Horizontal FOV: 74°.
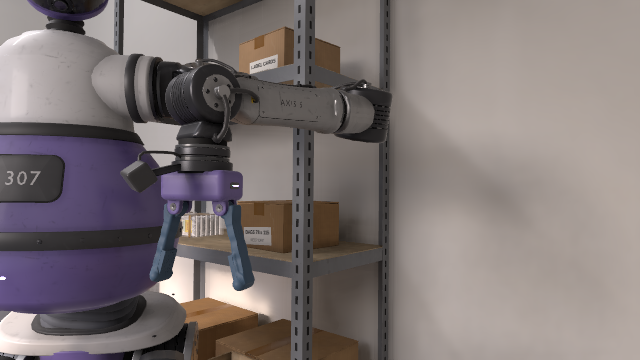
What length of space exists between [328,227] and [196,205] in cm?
88.3

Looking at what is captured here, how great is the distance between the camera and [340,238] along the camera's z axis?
1.48m

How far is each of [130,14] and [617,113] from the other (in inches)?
96.52

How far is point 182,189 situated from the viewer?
0.48m

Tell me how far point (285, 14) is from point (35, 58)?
110.1 centimetres

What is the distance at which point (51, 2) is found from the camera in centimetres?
76.0

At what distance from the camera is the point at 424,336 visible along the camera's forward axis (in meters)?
1.28

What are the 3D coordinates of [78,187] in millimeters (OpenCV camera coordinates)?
(-404, 13, 706)

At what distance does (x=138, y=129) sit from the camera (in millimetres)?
2365

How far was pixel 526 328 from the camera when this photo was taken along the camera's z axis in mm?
1101

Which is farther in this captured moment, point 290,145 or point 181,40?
point 181,40

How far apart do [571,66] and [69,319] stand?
4.203ft

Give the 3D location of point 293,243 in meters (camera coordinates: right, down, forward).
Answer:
(-0.066, 0.158, 1.048)

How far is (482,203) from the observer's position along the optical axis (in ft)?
3.86

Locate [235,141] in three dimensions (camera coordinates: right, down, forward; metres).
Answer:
(-0.369, -0.168, 1.842)

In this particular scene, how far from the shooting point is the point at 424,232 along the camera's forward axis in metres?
1.28

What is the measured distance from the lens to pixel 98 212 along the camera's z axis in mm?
714

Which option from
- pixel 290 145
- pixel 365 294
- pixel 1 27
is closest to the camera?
pixel 365 294

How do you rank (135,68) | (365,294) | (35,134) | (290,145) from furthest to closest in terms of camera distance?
(290,145), (365,294), (135,68), (35,134)

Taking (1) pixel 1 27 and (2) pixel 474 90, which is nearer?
(2) pixel 474 90

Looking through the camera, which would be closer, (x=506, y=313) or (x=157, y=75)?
(x=157, y=75)

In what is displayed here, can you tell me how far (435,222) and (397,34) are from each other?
2.000ft

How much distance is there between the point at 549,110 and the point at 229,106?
922 millimetres
